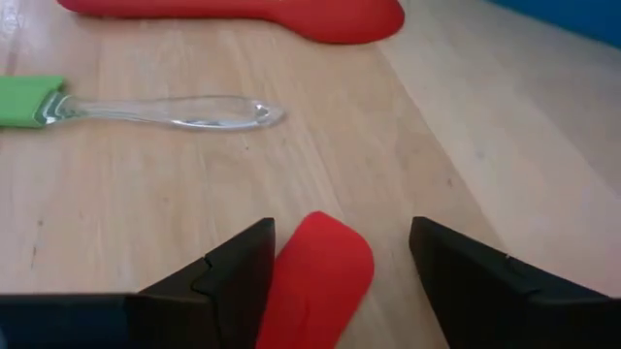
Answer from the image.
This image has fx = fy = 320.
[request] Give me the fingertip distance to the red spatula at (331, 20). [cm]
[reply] 11.2
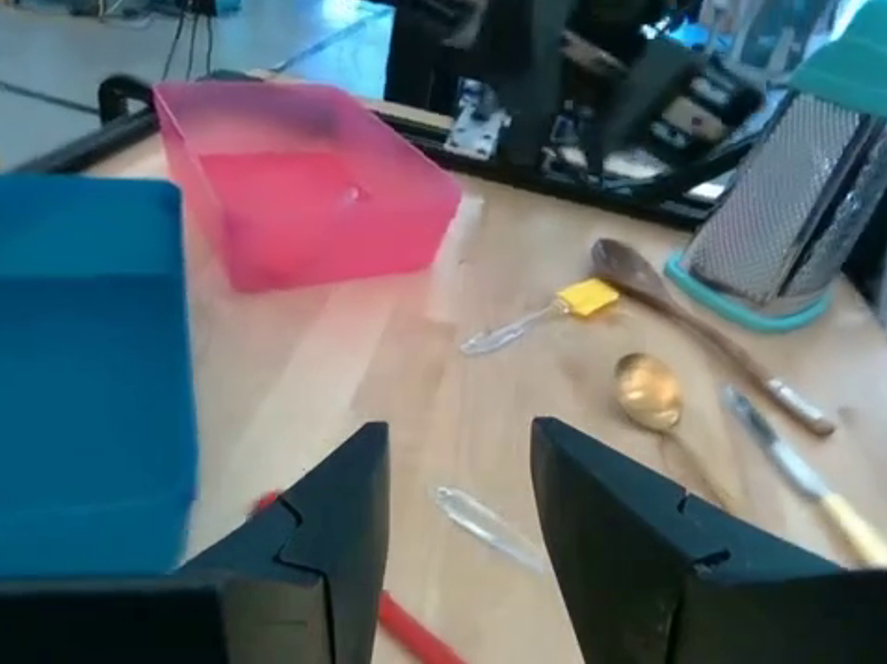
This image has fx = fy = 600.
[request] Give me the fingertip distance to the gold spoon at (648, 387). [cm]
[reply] 30.3
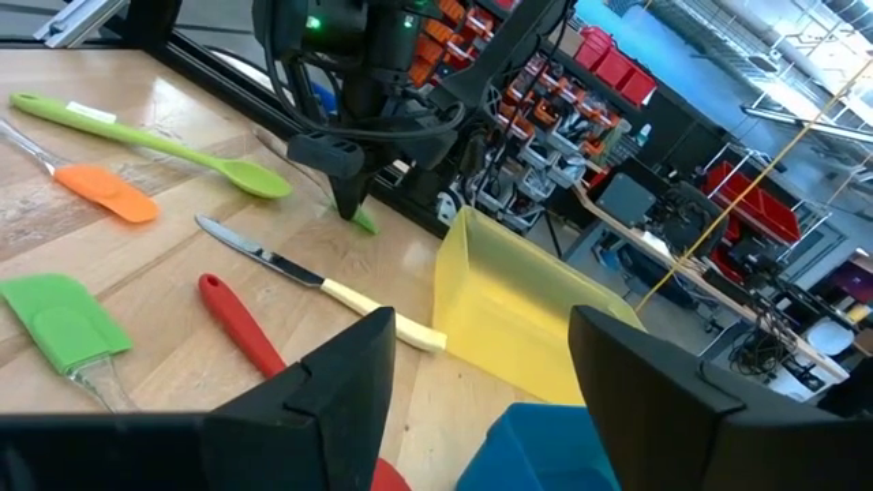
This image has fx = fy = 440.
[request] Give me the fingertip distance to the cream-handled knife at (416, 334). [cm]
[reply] 25.1
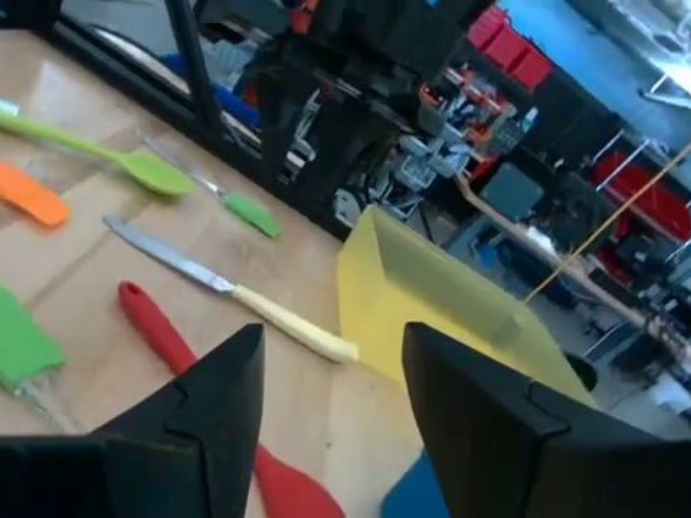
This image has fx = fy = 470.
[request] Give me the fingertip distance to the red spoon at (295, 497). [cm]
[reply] 17.3
